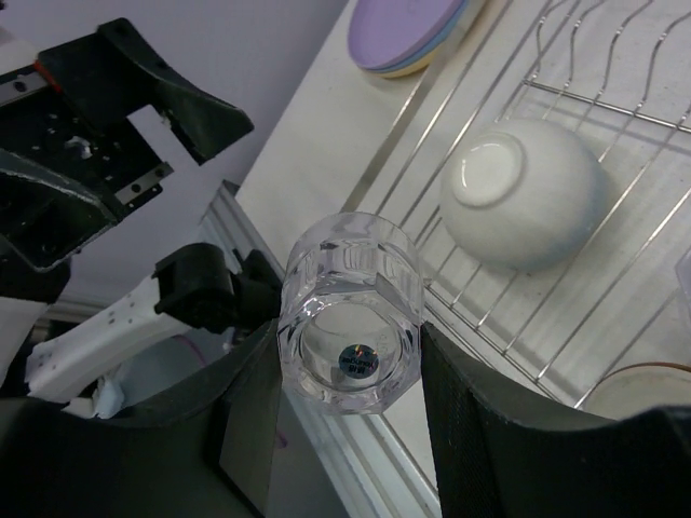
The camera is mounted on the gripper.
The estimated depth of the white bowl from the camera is 27.5 centimetres.
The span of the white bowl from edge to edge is 10.8 centimetres.
